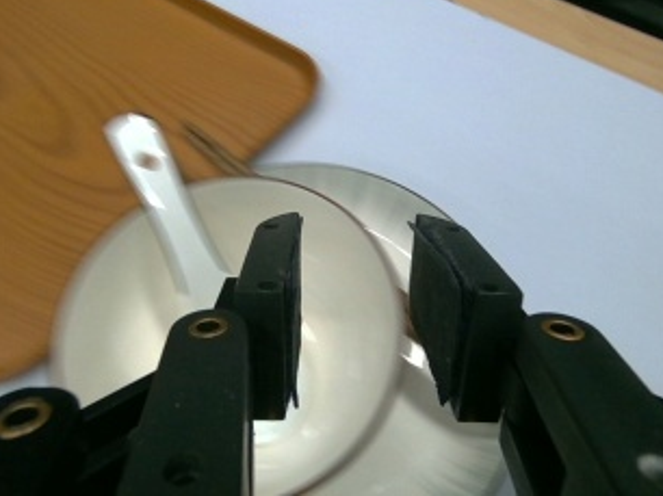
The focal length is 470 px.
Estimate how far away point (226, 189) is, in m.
0.18
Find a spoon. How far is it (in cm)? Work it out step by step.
Pixel: (154, 193)
Edge pixels: (149, 217), (188, 198)
Span in the image = sqrt((188 - 149)**2 + (217 - 198)**2) = 43 px
True span ~ 1.6 cm
Distance from the camera = focal length * true span / span in the image = 470 * 1.6 / 43 = 17.5 cm
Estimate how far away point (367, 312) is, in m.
0.18
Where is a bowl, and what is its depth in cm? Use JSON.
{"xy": [126, 334], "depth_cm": 17.0}
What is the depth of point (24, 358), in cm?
21.6
